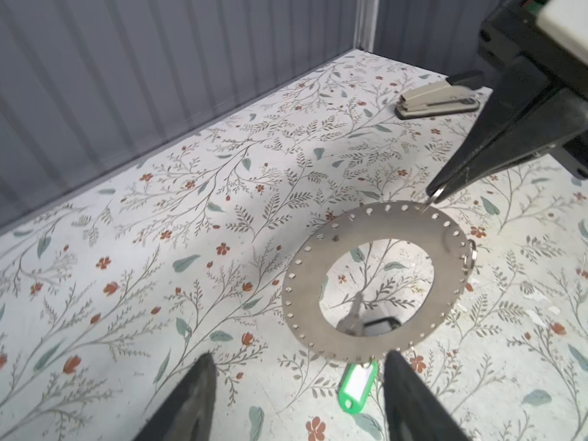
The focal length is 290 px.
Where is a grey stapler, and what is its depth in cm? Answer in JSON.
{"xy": [439, 99], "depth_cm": 52.5}
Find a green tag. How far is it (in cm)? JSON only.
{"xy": [357, 385], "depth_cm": 25.1}
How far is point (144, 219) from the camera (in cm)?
39.4
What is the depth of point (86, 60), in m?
0.405
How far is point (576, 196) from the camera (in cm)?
39.0
